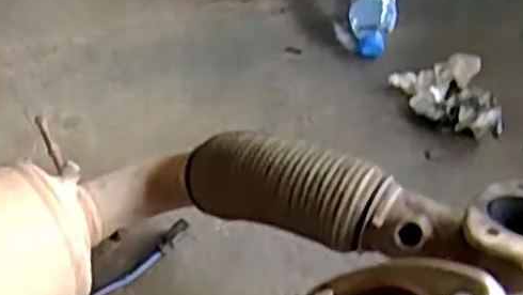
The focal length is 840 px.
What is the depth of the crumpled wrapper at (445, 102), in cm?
103.3
